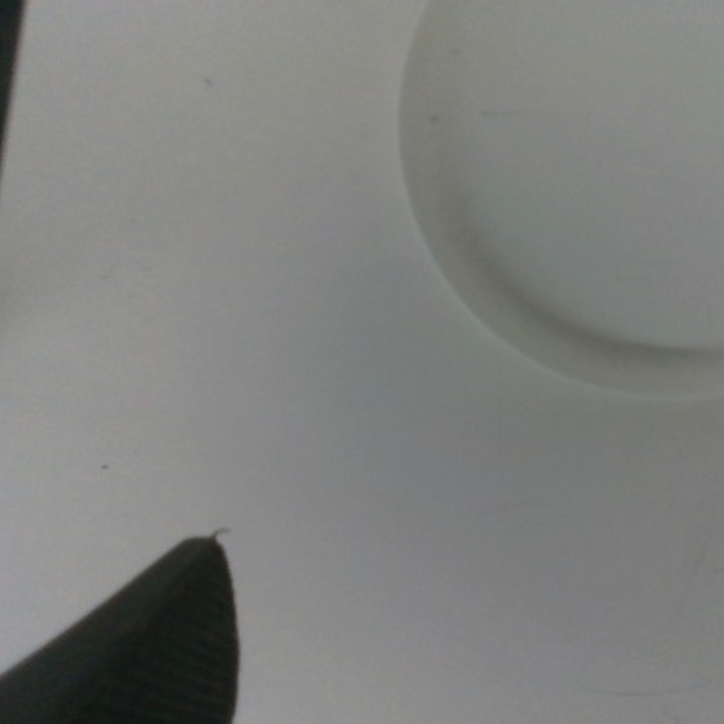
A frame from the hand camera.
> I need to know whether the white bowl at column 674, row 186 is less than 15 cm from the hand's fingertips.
no
